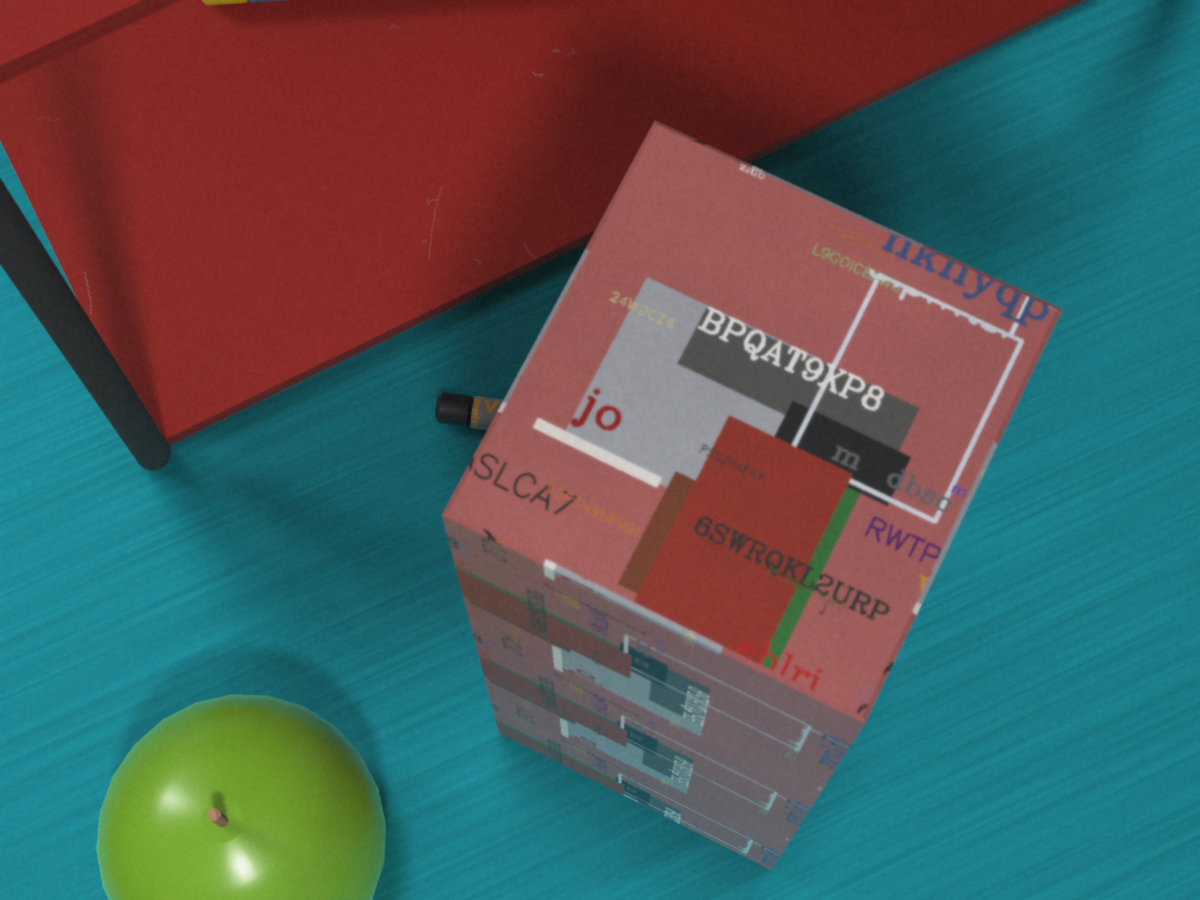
Looking at this photo, is pixel (954,669) farther from the camera than the box at pixel (729,487)?
A) Yes
B) No
Answer:
A
I need to know which is nearer the camera, pixel (779,551) or pixel (1,417).
A) pixel (1,417)
B) pixel (779,551)
Answer:
B
I want to know how far pixel (139,296) is from the camera.
A) 98.5 centimetres
B) 56.0 centimetres
Answer:
B
What's the range from the camera to pixel (658,72)?
A) 57.6 centimetres
B) 33.2 centimetres
Answer:
A
